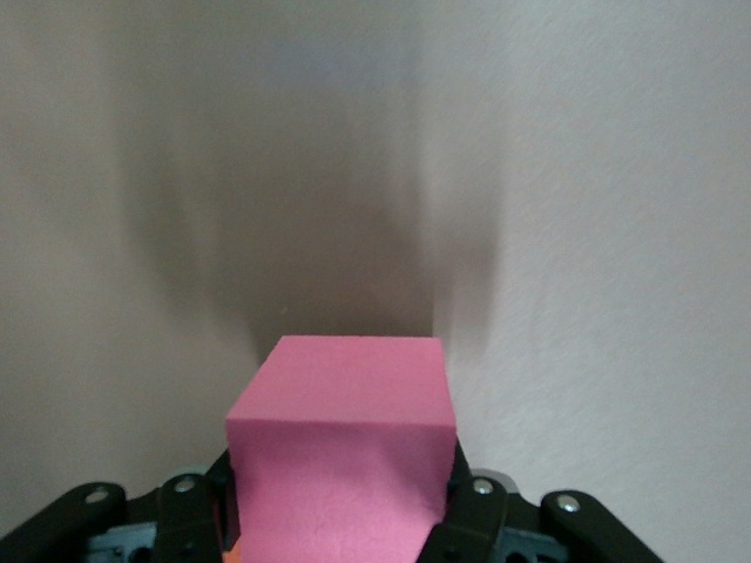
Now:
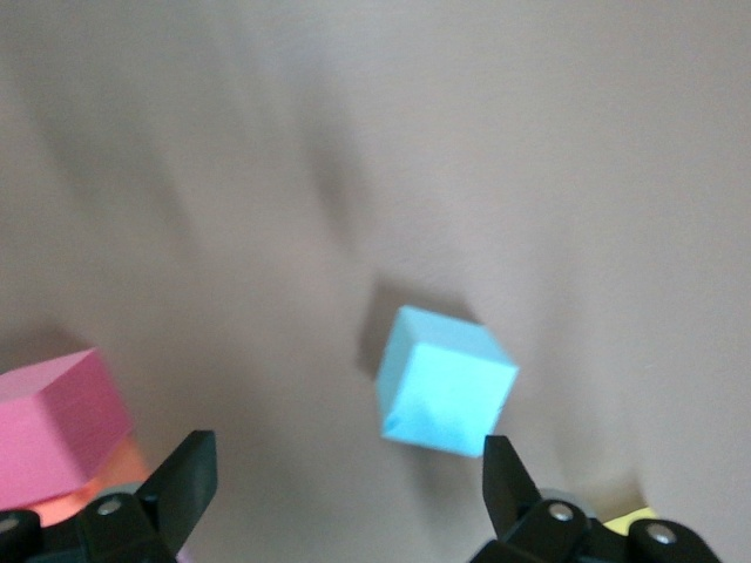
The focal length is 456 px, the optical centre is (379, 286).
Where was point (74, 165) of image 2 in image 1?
[497, 211]
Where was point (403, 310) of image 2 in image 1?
out of view
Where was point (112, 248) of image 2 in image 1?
[489, 337]
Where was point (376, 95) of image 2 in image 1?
out of view
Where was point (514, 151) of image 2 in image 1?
out of view
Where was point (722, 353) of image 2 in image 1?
out of view
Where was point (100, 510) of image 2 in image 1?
on the gripper
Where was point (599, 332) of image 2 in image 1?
out of view
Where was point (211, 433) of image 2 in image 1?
on the gripper
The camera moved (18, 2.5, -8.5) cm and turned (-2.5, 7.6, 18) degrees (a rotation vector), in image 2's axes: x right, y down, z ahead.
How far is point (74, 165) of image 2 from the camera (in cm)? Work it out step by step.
Match in image 1: (497, 211)
Lens distortion: small
Corrected for the turn = (497, 211) rotated by (2.5, -7.6, -18) degrees = (405, 169)
Parallax in x = 405 − 74 = 331 px
Pixels from centre = 405 − 379 = 26 px
Depth = (focal length × move right − pixels from centre × move ahead) ÷ parallax = (456 × 18 − 26 × (-8.5)) ÷ 331 = (8208 − (-221)) ÷ 331 = 8429 ÷ 331 = 25.5 cm
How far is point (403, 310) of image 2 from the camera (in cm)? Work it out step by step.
Match in image 1: out of view, so can't triangulate
Estimated depth ≈ 28.4 cm
